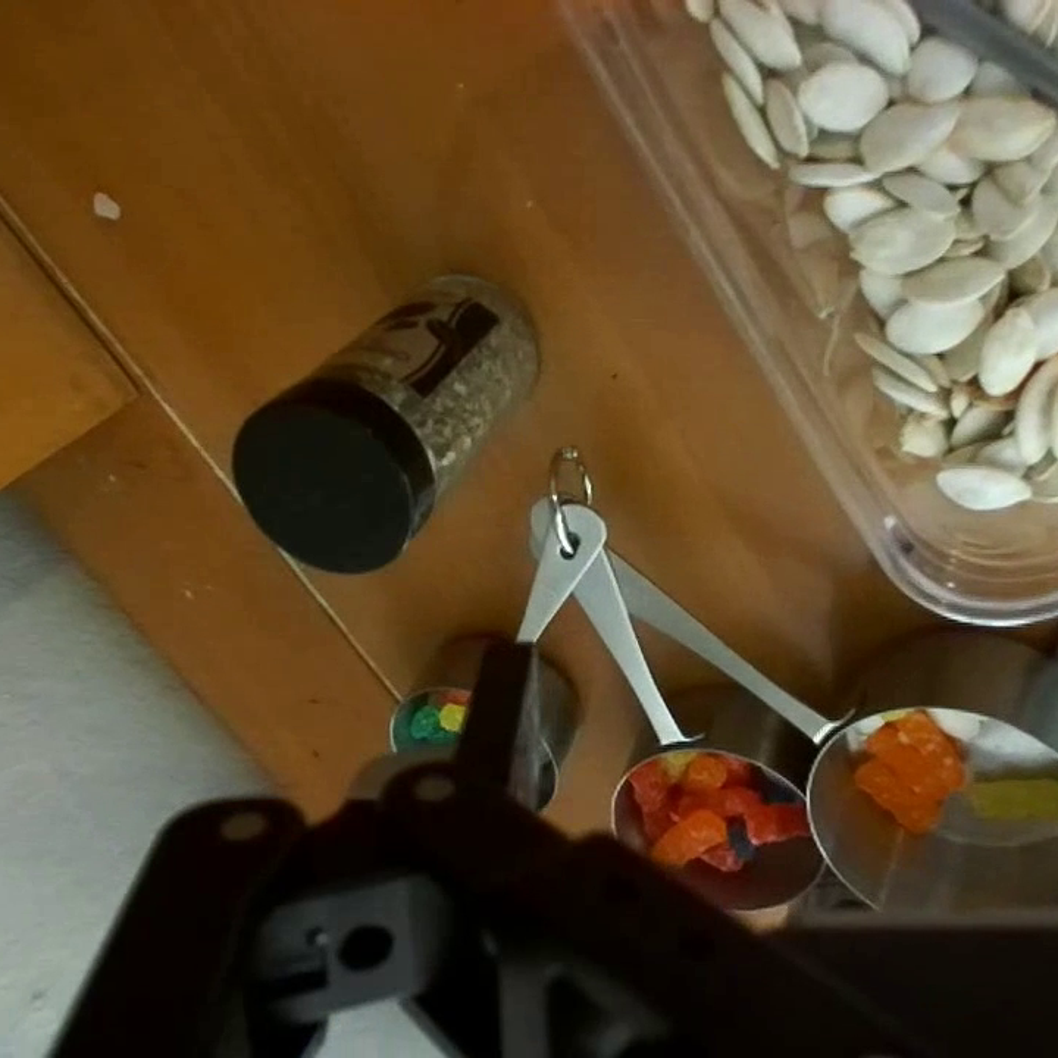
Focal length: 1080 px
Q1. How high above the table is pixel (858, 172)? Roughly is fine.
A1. 0.05m

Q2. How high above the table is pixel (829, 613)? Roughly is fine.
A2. 0.00m

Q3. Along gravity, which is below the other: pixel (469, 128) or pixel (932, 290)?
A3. Pixel (469, 128)

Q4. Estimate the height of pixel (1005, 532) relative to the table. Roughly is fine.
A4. 0.05m

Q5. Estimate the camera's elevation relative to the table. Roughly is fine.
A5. 0.28m

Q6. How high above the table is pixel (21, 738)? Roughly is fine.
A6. 0.04m

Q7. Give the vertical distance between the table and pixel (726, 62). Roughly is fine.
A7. 0.04m

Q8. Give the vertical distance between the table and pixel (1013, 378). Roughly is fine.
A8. 0.05m

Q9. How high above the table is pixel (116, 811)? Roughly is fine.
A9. 0.04m

